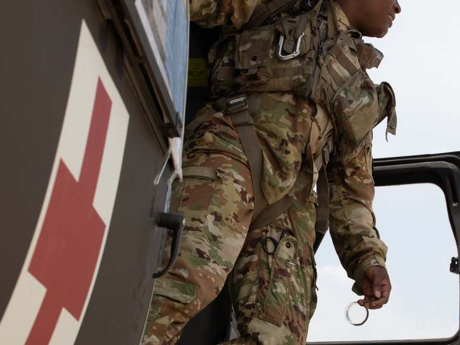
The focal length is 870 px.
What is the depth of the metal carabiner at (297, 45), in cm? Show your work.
Edges: (282, 35), (282, 60)
Actual span ~ 8.3 cm
Apparent span = 60 - 35 = 25 px
Depth = focal length * actual span / apparent span = 870 * 8.3 / 25 = 288.8 cm
